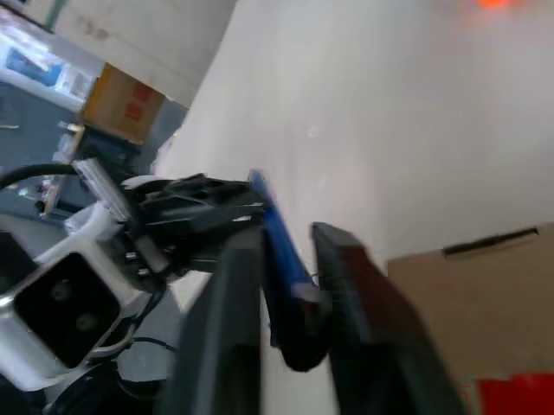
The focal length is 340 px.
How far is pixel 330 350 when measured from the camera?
75 mm

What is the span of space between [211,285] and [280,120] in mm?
308

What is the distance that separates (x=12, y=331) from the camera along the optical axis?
0.130 metres

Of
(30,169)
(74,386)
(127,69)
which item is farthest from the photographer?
(127,69)

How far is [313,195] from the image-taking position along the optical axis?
0.285 meters

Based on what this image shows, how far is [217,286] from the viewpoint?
0.228 ft

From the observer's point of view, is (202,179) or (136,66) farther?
(136,66)

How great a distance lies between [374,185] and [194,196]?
0.453 feet

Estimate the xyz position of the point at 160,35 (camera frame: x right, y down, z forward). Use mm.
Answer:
(-296, -449, 904)

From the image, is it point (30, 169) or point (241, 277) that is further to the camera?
point (30, 169)

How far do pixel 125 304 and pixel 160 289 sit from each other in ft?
0.063

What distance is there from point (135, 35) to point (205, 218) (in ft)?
3.009

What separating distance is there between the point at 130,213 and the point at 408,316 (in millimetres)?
132

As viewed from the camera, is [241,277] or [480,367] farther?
[480,367]

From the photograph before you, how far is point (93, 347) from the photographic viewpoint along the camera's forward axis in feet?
0.486

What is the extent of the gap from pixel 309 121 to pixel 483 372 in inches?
9.93

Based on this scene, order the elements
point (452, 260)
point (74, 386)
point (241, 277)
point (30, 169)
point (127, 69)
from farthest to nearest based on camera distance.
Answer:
point (127, 69)
point (74, 386)
point (30, 169)
point (452, 260)
point (241, 277)

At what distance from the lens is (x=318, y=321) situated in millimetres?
71

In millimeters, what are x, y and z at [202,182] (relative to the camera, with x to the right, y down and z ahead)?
(-34, -11, 169)

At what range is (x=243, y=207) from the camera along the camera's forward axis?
0.136 metres

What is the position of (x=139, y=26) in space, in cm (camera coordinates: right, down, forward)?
(-34.1, -46.0, 87.6)

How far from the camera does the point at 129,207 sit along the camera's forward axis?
15.9cm

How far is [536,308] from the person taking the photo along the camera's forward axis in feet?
0.352
